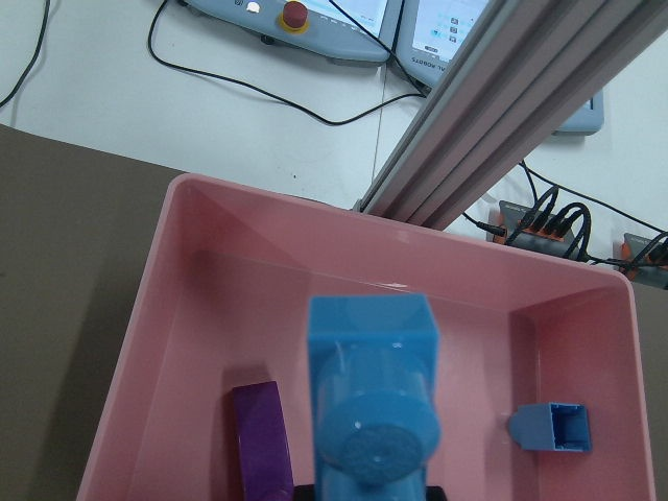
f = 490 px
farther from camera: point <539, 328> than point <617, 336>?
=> Yes
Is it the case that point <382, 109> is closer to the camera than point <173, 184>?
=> No
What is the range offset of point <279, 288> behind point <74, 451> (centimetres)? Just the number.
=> 7.0
